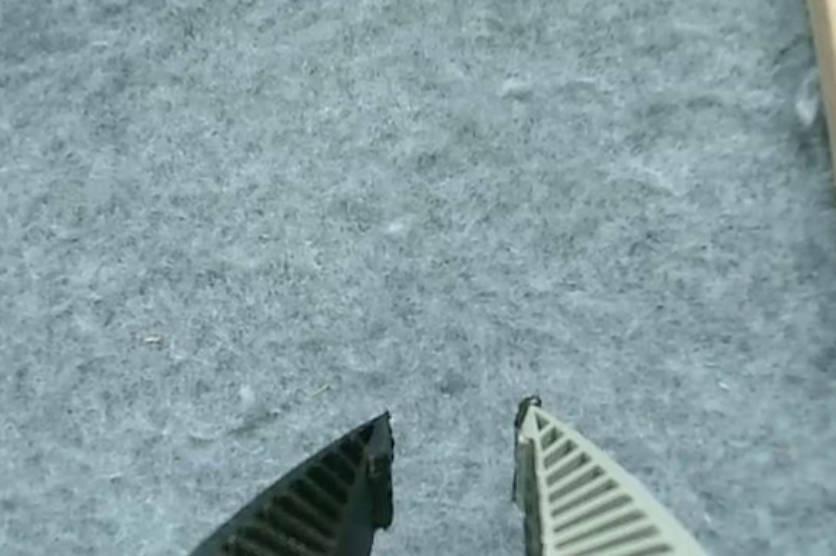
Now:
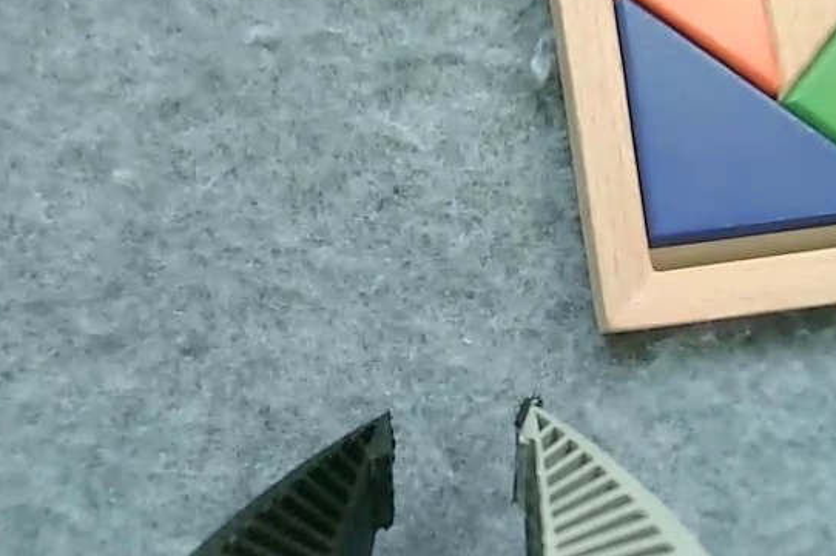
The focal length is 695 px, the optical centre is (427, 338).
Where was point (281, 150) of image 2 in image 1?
[533, 197]
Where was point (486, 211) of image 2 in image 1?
[744, 255]
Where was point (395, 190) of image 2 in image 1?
[648, 234]
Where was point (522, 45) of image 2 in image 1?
[783, 85]
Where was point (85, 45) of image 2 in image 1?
[348, 104]
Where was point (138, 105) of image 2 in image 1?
[397, 159]
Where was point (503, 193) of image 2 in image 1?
[762, 236]
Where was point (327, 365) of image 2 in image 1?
[579, 406]
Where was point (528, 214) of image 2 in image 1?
[789, 258]
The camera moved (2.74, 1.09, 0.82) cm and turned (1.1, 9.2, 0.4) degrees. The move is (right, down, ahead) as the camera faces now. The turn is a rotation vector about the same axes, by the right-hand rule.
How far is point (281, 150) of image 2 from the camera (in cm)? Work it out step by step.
Same point in image 1: (533, 197)
Lens distortion: small
With the camera's turn undone = (533, 197) rotated by (-1.1, -9.2, -0.4) degrees = (419, 212)
Disparity in x = 419 − 281 = 138 px
Pixels from centre = 419 − 427 = -8 px
Depth = (focal length × move right − pixels from centre × move ahead) / disparity = (695 × 2.74 − (-8) × 0.82) / 138 = (1904.3 − (-6.56)) / 138 = 1910.86 / 138 = 13.8 cm
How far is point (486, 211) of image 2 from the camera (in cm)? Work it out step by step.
Same point in image 1: (744, 255)
Lens distortion: small
With the camera's turn undone = (744, 255) rotated by (-1.1, -9.2, -0.4) degrees = (616, 271)
Disparity in x = 616 − 486 = 130 px
Pixels from centre = 616 − 427 = 189 px
Depth = (focal length × move right − pixels from centre × move ahead) / disparity = (695 × 2.74 − 189 × 0.82) / 130 = (1904.3 − 154.98) / 130 = 1749.32 / 130 = 13.5 cm
